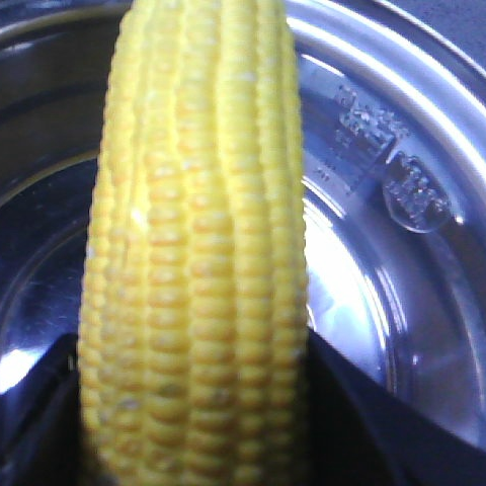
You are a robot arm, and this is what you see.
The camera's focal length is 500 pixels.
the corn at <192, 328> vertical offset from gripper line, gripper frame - 1.0 in up
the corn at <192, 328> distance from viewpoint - 3.4 in
